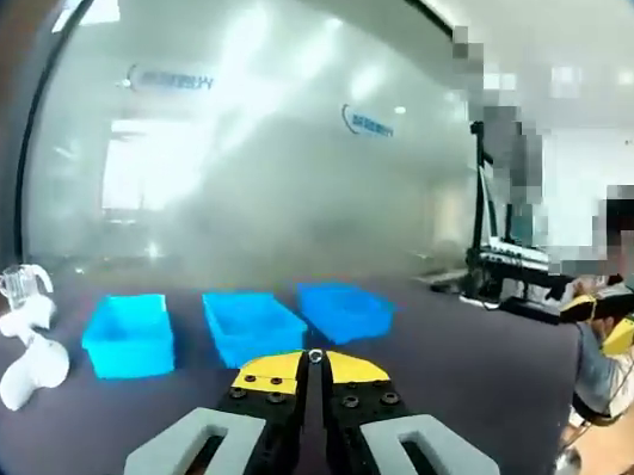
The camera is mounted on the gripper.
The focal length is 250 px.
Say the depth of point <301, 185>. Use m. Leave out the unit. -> 0.704
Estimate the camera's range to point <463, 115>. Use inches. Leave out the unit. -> 44.0
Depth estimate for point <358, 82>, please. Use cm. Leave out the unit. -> 75.1
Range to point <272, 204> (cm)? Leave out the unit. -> 67.0
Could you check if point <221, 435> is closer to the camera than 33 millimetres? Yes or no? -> no
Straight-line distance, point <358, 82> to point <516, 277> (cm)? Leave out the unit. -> 80.7
